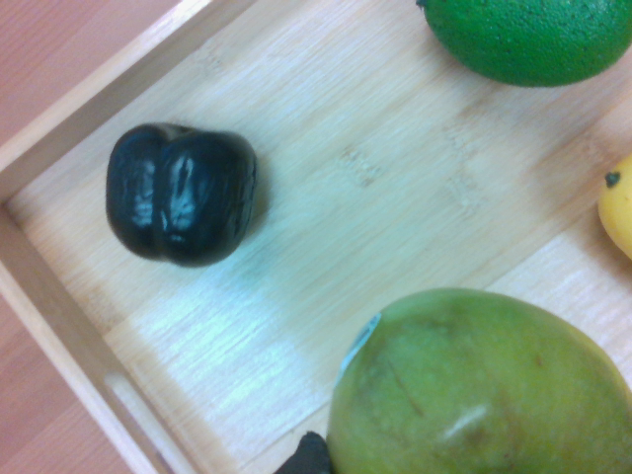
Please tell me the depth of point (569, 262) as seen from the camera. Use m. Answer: Depth: 0.263 m.
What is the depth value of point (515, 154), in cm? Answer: It's roughly 26.5 cm from the lens.
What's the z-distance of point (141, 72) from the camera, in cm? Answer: Roughly 26.3 cm.
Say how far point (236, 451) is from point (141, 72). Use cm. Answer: Around 17.4 cm, point to point.
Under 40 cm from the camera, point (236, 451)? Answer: Yes.
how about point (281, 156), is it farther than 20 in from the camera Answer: No.
